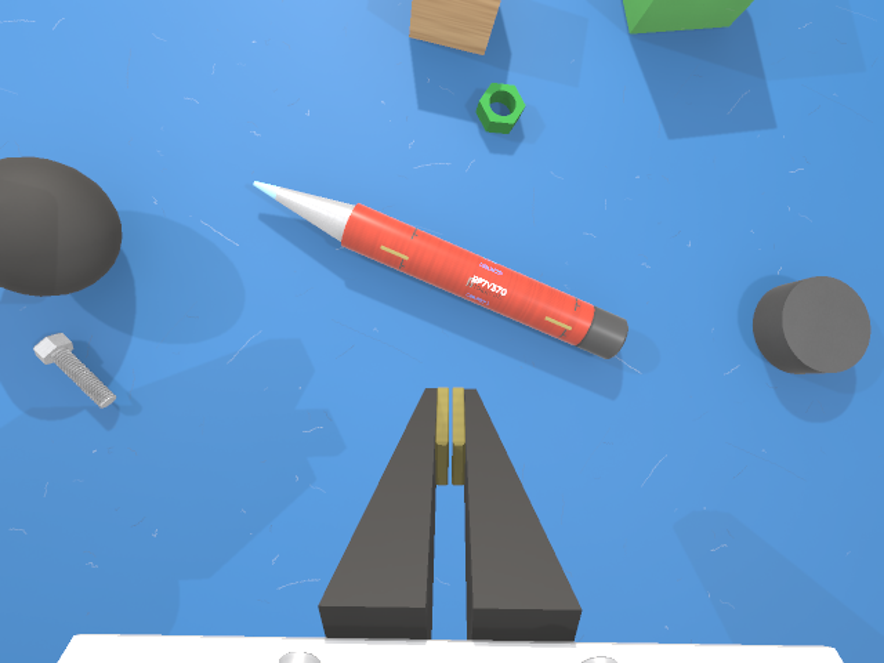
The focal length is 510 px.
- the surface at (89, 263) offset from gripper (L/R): 11.1 cm to the left
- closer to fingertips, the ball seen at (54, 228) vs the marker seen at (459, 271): the marker
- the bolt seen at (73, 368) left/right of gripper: left
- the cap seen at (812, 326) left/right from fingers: 13.9 cm to the right
